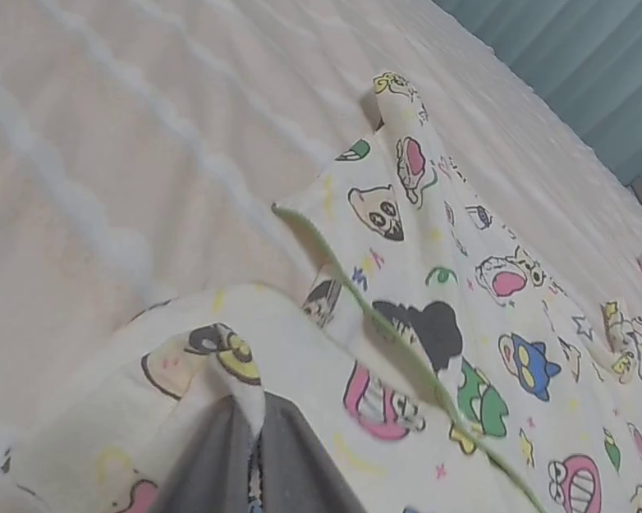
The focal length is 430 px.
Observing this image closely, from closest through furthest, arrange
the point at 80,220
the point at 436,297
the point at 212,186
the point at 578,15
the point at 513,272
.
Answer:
the point at 80,220, the point at 212,186, the point at 436,297, the point at 513,272, the point at 578,15

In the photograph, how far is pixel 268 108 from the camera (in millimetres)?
271

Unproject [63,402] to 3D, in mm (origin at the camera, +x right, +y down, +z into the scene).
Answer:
(-74, 46, 112)

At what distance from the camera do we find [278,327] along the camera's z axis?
15.3cm

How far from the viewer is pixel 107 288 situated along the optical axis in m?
0.146

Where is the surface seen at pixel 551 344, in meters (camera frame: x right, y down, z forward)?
(0.164, 0.066, 0.294)

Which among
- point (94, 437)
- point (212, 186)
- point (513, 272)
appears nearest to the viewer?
point (94, 437)

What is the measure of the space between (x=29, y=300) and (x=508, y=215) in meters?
0.419

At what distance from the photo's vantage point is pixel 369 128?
1.053ft

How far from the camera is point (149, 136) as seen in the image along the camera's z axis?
196mm

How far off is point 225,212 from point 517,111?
2.559ft

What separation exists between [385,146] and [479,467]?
0.212m

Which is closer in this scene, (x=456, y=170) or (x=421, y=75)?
(x=456, y=170)

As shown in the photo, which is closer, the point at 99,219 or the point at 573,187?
the point at 99,219

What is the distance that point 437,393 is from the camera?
18.9cm

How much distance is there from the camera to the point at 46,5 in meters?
0.195

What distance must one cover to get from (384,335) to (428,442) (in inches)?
2.05

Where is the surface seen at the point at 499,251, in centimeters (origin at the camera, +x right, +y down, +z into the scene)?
(14.9, -0.1, 35.1)

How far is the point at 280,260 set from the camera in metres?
0.206

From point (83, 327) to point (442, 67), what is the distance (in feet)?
2.065

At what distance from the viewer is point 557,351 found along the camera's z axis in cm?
29.2

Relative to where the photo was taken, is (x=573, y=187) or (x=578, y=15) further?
(x=578, y=15)

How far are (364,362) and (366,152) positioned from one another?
15.7cm
